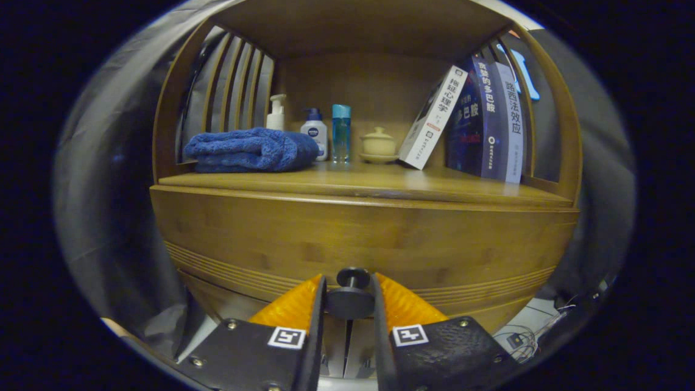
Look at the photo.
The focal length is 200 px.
(1) Could you tell me how far apart the spot at (448, 277) and the saucer at (379, 159) really are in millimeters?
Solution: ~284 mm
(2) What's the camera's distance to the saucer at (379, 159) in millimeters?
Solution: ~376 mm
(3) Which object, the spot at (351, 230) or the spot at (318, 126), has more distance to the camera?
Solution: the spot at (318, 126)
(4) Depth to the spot at (448, 277), please. (in millimeters)
Solution: ~142 mm
(5) How far from the spot at (342, 291) is the dark blue cap at (314, 116) in millimeters?
Solution: ~407 mm
(6) Would you say the dark blue cap at (314, 116) or the spot at (360, 246) is farther from the camera?
Solution: the dark blue cap at (314, 116)
(7) The spot at (360, 246) to the spot at (318, 126), how far in millimeters?
Solution: ~349 mm
